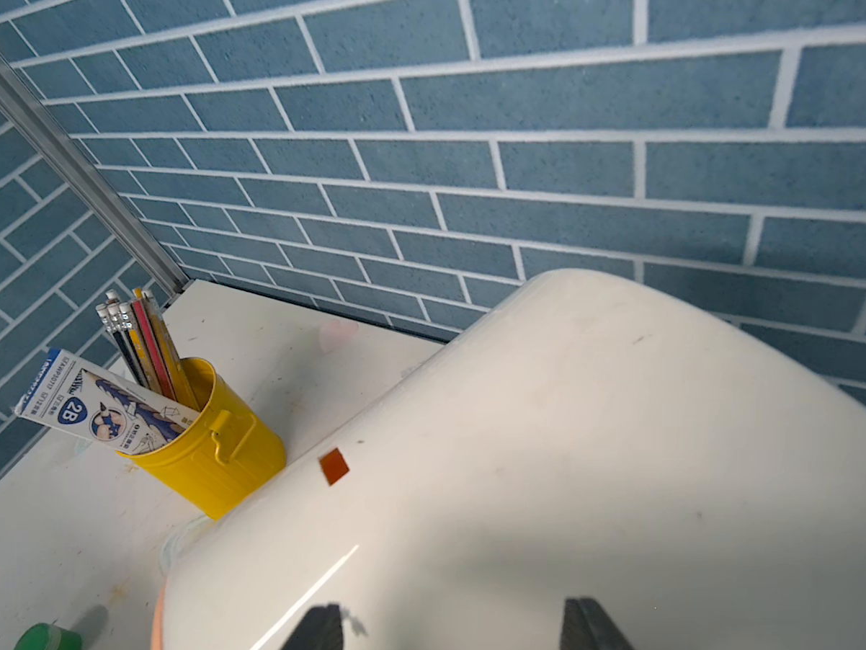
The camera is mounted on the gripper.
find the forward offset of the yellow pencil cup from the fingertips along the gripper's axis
~26 cm
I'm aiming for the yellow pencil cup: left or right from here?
Left
